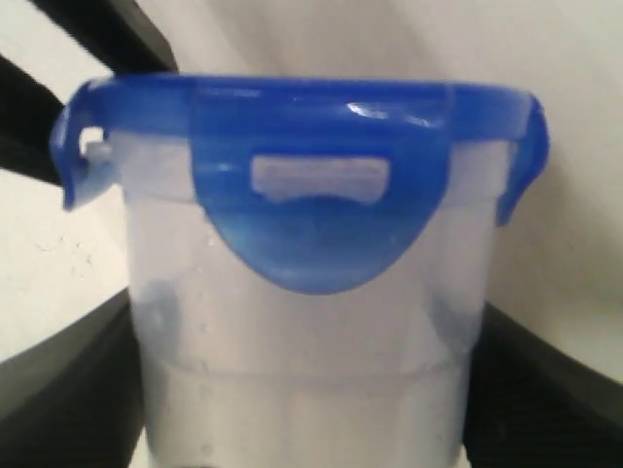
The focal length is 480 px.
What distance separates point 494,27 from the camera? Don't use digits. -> Fourteen centimetres
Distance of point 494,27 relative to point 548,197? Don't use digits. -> Five centimetres
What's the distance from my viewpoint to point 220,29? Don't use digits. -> Seventeen centimetres
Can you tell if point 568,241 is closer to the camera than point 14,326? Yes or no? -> Yes
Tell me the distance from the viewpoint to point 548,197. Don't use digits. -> Fourteen centimetres
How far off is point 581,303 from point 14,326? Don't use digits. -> Twenty-four centimetres
